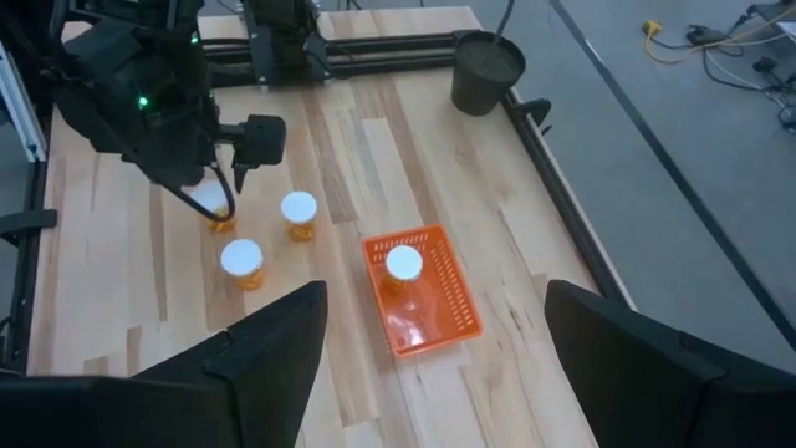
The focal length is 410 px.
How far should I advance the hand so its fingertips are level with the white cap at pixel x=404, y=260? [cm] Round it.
35 centimetres
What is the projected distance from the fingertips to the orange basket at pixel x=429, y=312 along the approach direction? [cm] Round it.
37 centimetres
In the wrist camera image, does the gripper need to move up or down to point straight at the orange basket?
Down
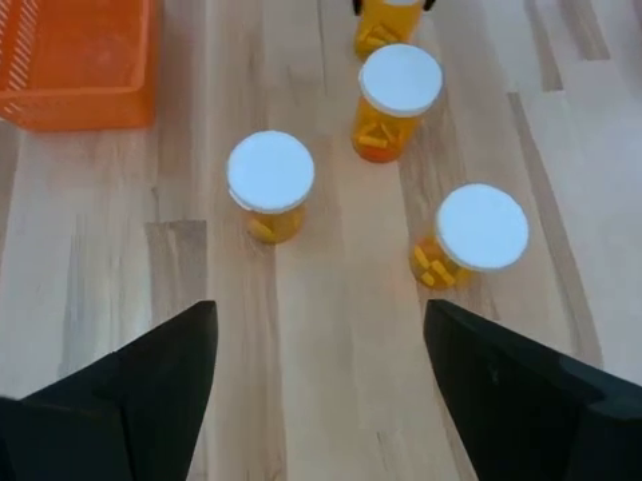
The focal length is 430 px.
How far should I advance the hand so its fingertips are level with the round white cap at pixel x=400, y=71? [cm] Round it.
17 centimetres
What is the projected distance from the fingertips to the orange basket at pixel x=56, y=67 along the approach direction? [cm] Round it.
25 centimetres
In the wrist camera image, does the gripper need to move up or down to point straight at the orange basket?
Up
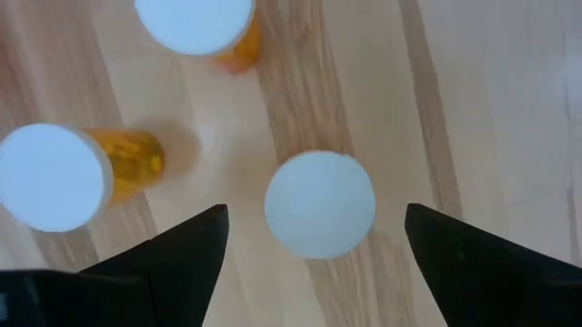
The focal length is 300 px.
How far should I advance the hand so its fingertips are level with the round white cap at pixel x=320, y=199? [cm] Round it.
1 centimetre
